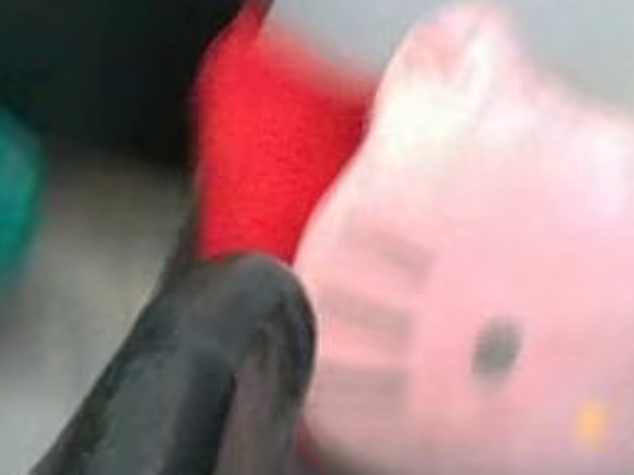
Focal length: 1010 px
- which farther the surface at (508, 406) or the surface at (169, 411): surface at (508, 406)
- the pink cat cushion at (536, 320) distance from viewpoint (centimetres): 68.8
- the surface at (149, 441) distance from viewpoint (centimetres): 6.5
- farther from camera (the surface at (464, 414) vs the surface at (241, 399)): surface at (464, 414)
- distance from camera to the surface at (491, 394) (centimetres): 67.6
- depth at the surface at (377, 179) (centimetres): 71.6
